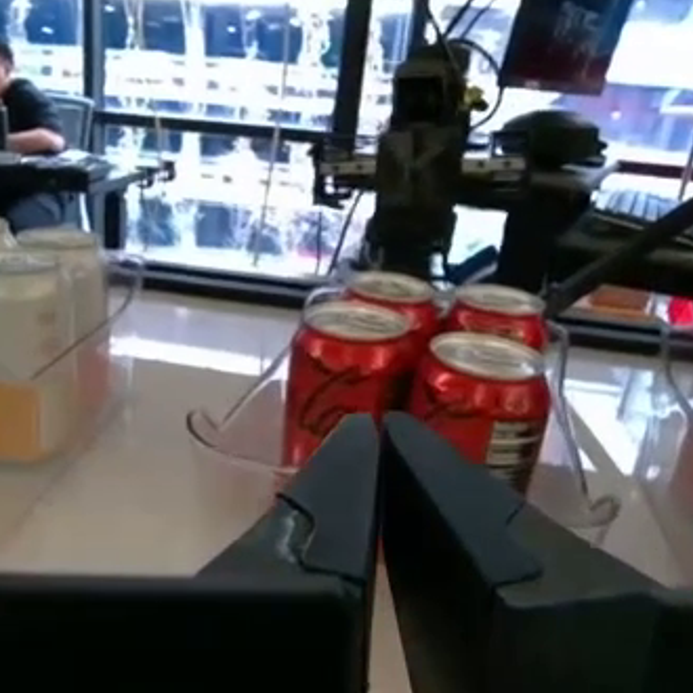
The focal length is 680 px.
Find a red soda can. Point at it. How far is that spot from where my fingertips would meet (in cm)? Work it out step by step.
Where the fingertips would meet: at (357, 447), depth ~ 11.0 cm
Red soda can: at (494, 309), depth ~ 39.1 cm
Ahead = object depth - fingertip depth = 39.1 - 11.0 = 28.1 cm
Right of the fingertips ~ 10.5 cm
Down from the fingertips ~ -3.0 cm
Straight-line distance = sqrt(ahead**2 + right**2 + down**2) = sqrt(28.1**2 + 10.5**2 + (-3.0)**2) = 30.1 cm
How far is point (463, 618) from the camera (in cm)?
6.3
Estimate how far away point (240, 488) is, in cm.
42.2
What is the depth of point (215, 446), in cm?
45.0
